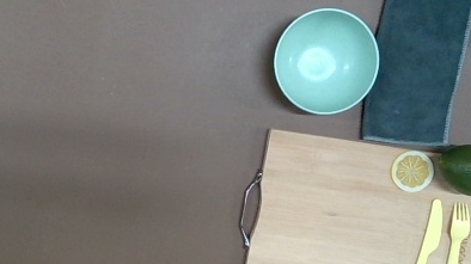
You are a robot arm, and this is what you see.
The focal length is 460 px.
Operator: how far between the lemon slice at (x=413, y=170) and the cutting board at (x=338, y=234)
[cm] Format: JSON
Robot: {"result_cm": 13.6}
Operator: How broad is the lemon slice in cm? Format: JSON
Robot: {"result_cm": 5.8}
